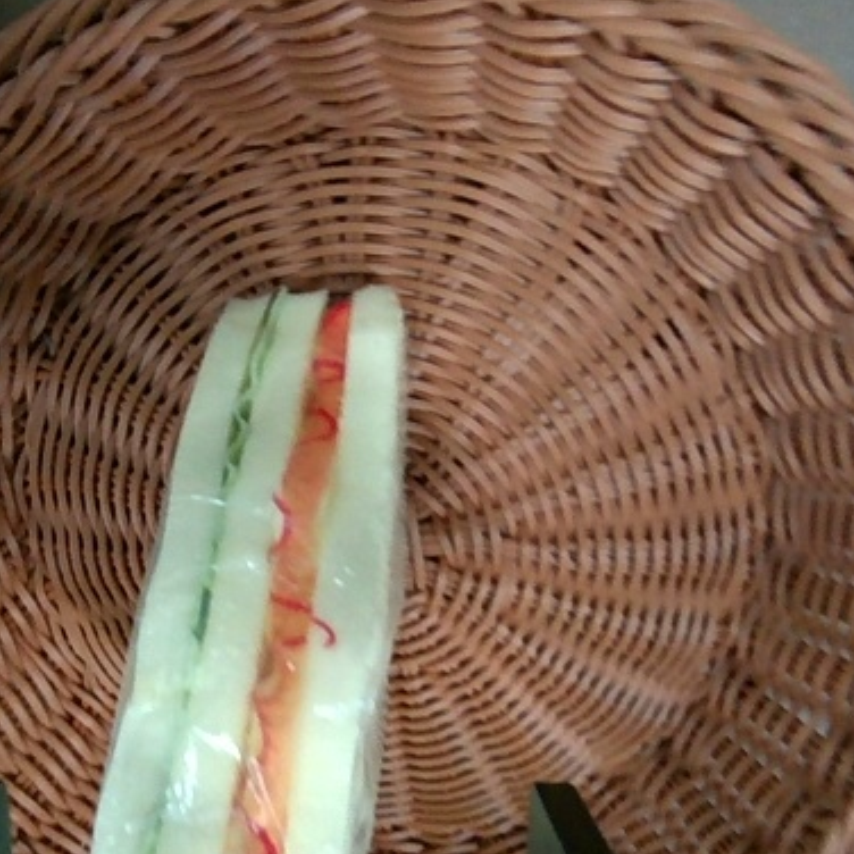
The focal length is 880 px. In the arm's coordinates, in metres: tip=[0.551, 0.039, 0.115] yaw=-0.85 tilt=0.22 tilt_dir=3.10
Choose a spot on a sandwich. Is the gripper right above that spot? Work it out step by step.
Sandwich: pixel (255, 648)
Where the gripper would land: (285, 768)
Gap right in the picture: about -0.010 m
Gap up in the picture: about 0.018 m
Picture right, in the arm's axes = (cos(yaw), sin(yaw)) = (cos(-0.85), sin(-0.85)) = (0.660, -0.751)
Picture up, in the arm's axes = (-sin(yaw), cos(yaw)) = (0.751, 0.660)
Move = gap right * picture right + gap up * picture up = -0.010 * (0.660, -0.751) + 0.018 * (0.751, 0.660) = (0.007, 0.019) m
New position = tip + move = (0.551, 0.039) + (0.007, 0.019) = (0.558, 0.058) m
Distance to move = sqrt(0.007^2 + 0.019^2) = 0.02025 m
Lined up (within 0.02 m)? 0.02025 >= 0.02, so no
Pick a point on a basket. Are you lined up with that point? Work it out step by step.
Basket: pixel (700, 409)
Where the gripper would land: (285, 768)
Gap right in the picture: about 0.092 m
Gap up in the picture: about 0.053 m
Picture right, in the arm's axes = (cos(yaw), sin(yaw)) = (cos(-0.85), sin(-0.85)) = (0.660, -0.751)
Picture up, in the arm's axes = (-sin(yaw), cos(yaw)) = (0.751, 0.660)
Move = gap right * picture right + gap up * picture up = 0.092 * (0.660, -0.751) + 0.053 * (0.751, 0.660) = (0.101, -0.034) m
New position = tip + move = (0.551, 0.039) + (0.101, -0.034) = (0.652, 0.005) m
Distance to move = sqrt(0.101^2 + (-0.034)^2) = 0.107 m
Lined up (within 0.02 m)? 0.107 >= 0.02, so no
